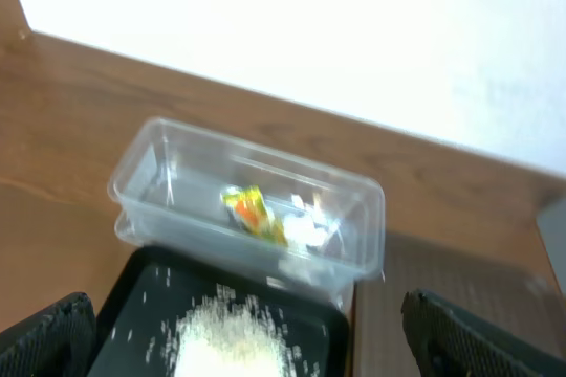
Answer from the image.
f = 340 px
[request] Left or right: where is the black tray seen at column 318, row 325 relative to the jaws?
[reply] Hmm, right.
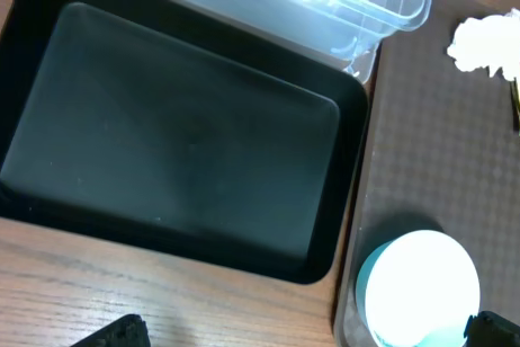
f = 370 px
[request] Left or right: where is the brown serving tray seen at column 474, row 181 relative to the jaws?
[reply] Hmm, right.
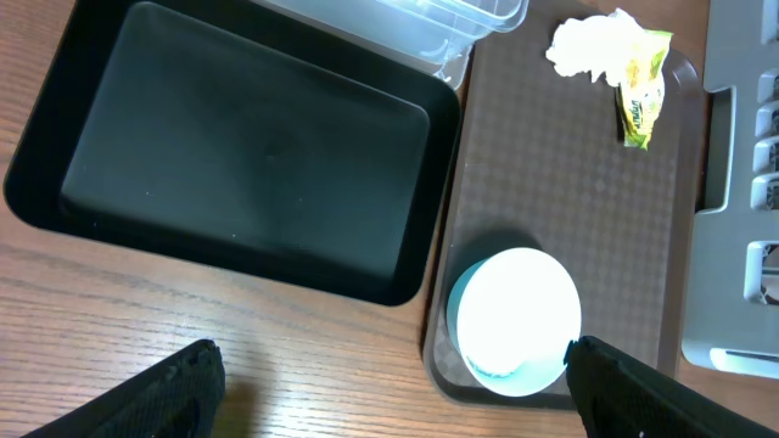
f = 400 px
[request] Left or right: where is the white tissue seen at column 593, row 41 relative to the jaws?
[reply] Hmm, right.
